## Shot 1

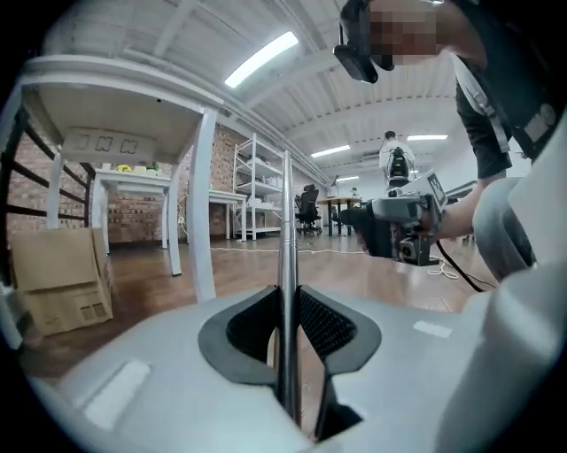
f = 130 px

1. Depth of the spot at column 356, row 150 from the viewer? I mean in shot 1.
Looks like 3.66 m.
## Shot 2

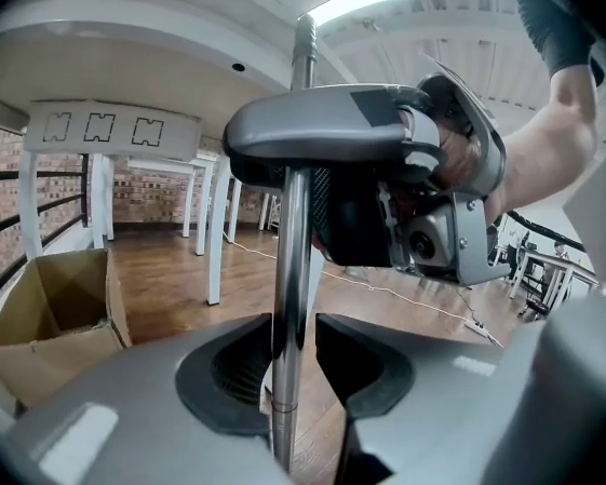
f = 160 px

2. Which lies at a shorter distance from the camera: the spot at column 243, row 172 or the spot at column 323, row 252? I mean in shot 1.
I'd say the spot at column 323, row 252.
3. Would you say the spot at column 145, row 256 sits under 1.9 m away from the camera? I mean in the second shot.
yes
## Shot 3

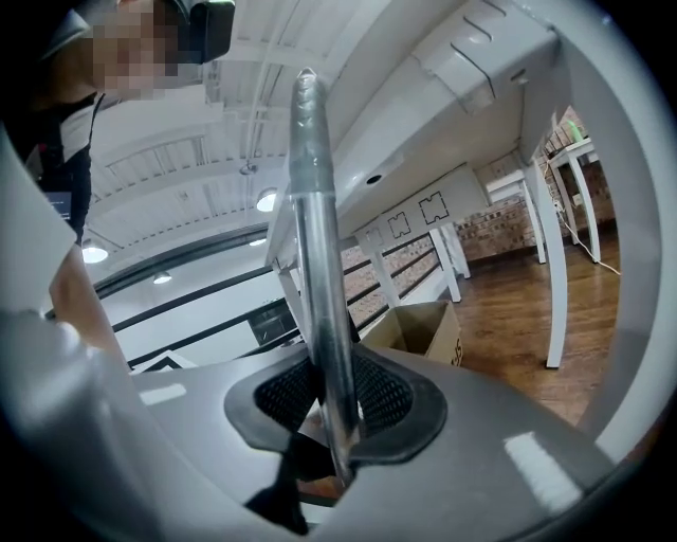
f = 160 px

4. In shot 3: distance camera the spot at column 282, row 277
It's 0.54 m away.
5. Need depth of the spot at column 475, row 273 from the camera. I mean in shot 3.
Roughly 1.27 m.
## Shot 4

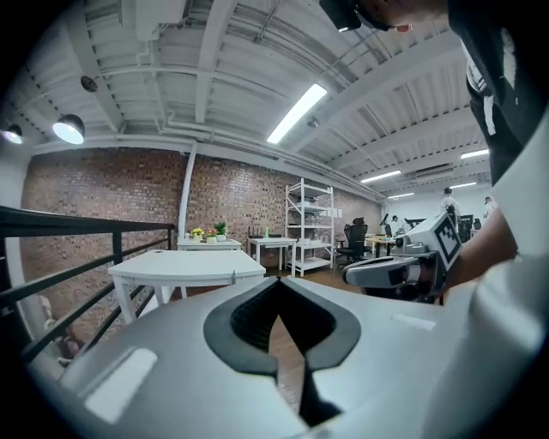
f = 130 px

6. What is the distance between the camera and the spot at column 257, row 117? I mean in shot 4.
Its depth is about 1.90 m.
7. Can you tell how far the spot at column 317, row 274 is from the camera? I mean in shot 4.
2.19 m, roughly.
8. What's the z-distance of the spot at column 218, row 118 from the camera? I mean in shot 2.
0.30 m from the camera.
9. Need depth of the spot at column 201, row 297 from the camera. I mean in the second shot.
0.66 m, roughly.
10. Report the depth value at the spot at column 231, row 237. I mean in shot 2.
1.46 m, roughly.
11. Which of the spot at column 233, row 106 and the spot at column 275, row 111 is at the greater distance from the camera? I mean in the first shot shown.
It's the spot at column 275, row 111.
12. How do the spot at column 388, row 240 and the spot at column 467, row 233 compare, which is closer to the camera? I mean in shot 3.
The spot at column 388, row 240, it seems.
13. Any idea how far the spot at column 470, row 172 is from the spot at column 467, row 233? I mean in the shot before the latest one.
The distance is about 1.52 m.
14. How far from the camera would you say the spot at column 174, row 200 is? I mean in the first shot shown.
Maybe 0.61 m.
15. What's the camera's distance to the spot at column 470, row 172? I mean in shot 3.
The depth is 0.26 m.
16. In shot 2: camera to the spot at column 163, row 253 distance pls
Somewhere near 0.93 m.
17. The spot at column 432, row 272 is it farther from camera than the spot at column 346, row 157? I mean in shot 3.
yes
